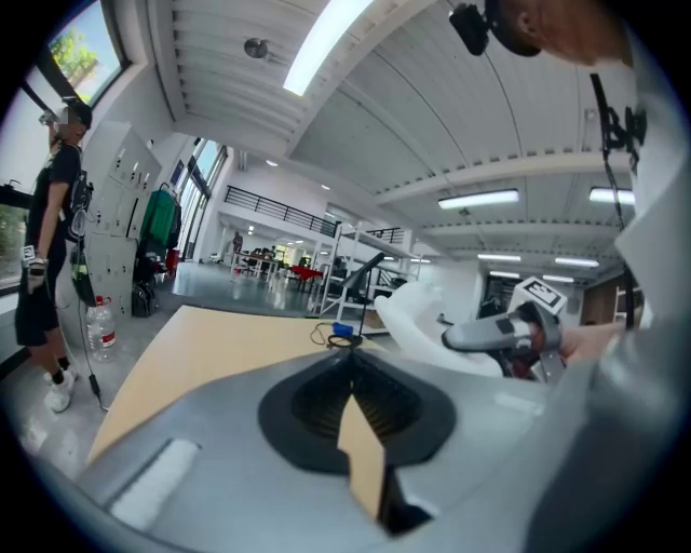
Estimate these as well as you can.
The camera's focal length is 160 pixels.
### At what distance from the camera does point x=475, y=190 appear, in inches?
70

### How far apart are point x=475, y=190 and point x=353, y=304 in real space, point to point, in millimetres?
2359

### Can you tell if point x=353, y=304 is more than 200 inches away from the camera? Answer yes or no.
No.

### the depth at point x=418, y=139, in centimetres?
134

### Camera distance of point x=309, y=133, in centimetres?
153

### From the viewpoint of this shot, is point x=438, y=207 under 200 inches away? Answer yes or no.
Yes.

